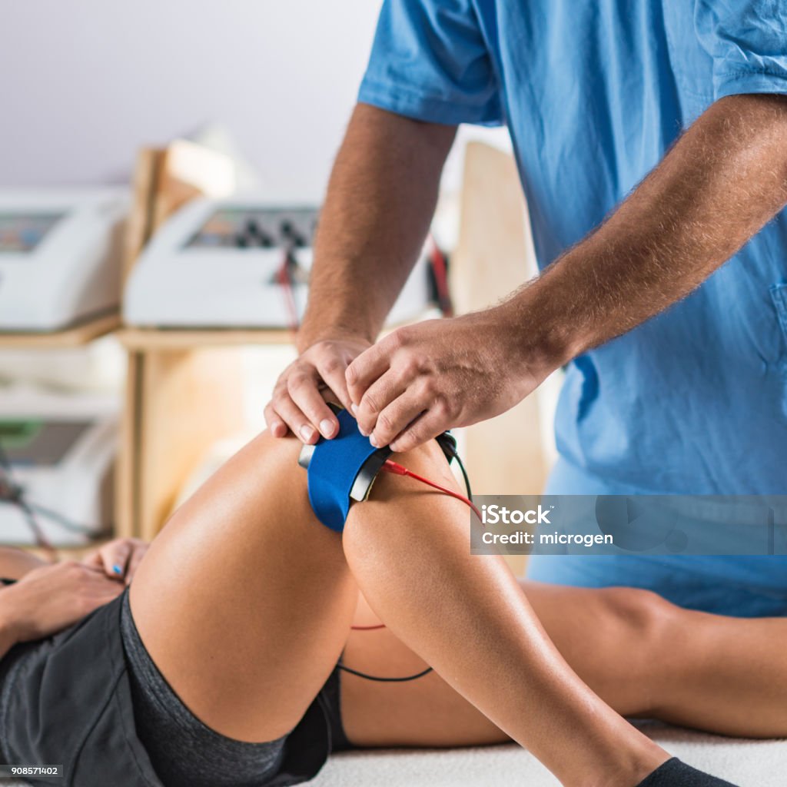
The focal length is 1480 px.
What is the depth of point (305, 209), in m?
2.22
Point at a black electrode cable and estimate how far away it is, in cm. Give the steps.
Pixel: (385, 679)
Endpoints: (336, 665), (431, 671)
Span in pixels = sqrt((431 - 336)^2 + (671 - 665)^2) = 95 px
Physical span ≈ 8.9 cm
Depth = focal length * physical span / span in pixels = 1480 * 8.9 / 95 = 138.7 cm
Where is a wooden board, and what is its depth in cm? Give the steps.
Pixel: (483, 287)
Endpoints: (486, 145), (517, 570)
Span in pixels = sqrt((517 - 486)^2 + (570 - 145)^2) = 426 px
Physical span ≈ 58.3 cm
Depth = focal length * physical span / span in pixels = 1480 * 58.3 / 426 = 202.5 cm
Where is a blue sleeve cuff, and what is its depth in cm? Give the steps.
Pixel: (427, 106)
Endpoints: (358, 92), (501, 121)
Span in pixels = sqrt((501 - 358)^2 + (121 - 92)^2) = 146 px
Physical span ≈ 15.0 cm
Depth = focal length * physical span / span in pixels = 1480 * 15.0 / 146 = 152.1 cm
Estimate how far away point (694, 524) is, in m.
1.47
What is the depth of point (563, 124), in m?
1.44
